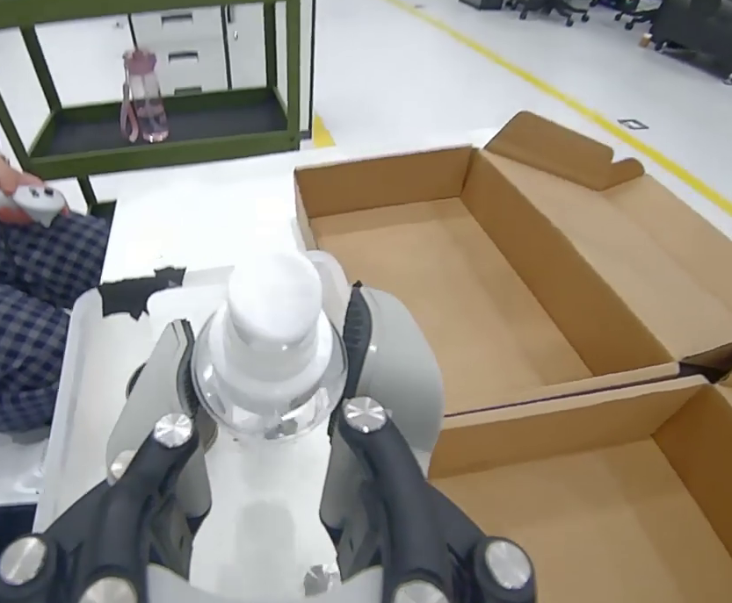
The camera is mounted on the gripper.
**Question:** Quick one: depth of the point at (669, 8)?
1) 3.39 meters
2) 5.61 meters
**Answer:** 1)

**Question:** Quick one: depth of the point at (619, 111)?
1) 5.03 meters
2) 2.54 meters
**Answer:** 2)

**Question:** Quick one: depth of the point at (619, 96)?
1) 2.72 meters
2) 1.79 meters
**Answer:** 1)

**Question:** Quick one: depth of the point at (188, 254)?
1) 1.29 meters
2) 0.46 meters
3) 2.17 meters
4) 0.77 meters
**Answer:** 2)

**Question:** Quick one: depth of the point at (516, 55)?
1) 1.44 meters
2) 0.66 meters
3) 3.17 meters
4) 0.30 meters
**Answer:** 3)

**Question:** Quick one: depth of the point at (375, 481)?
1) 0.15 meters
2) 0.04 meters
3) 0.08 meters
**Answer:** 3)

**Question:** How far is the point at (598, 468) from where the picture was taken?
1) 0.13 meters
2) 0.08 meters
3) 0.20 meters
4) 0.32 meters
**Answer:** 4)

